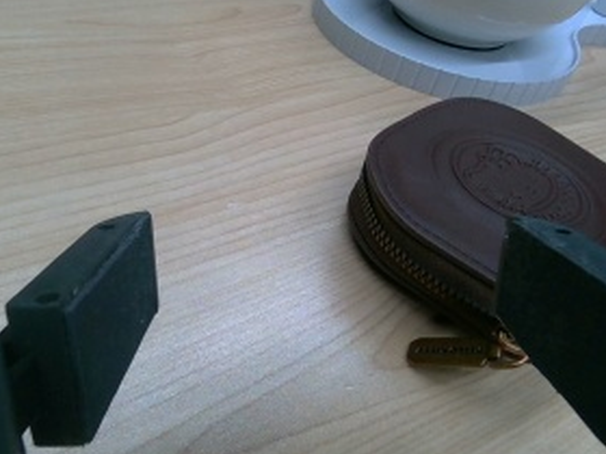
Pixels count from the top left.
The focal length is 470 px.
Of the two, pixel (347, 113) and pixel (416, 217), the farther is pixel (347, 113).
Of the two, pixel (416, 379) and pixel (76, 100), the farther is pixel (76, 100).
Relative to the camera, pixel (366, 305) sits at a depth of 16cm.
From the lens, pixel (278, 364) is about 14cm away.
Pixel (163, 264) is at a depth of 15cm.
